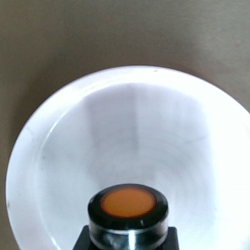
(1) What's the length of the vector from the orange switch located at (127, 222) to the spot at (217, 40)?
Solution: Around 13.4 centimeters.
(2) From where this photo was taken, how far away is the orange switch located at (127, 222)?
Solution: Roughly 12.5 centimeters.
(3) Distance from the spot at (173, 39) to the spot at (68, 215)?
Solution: About 14.5 centimeters apart.
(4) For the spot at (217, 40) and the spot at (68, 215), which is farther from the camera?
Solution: My answer is the spot at (68, 215).
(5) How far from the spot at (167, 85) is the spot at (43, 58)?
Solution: approx 8.6 centimeters
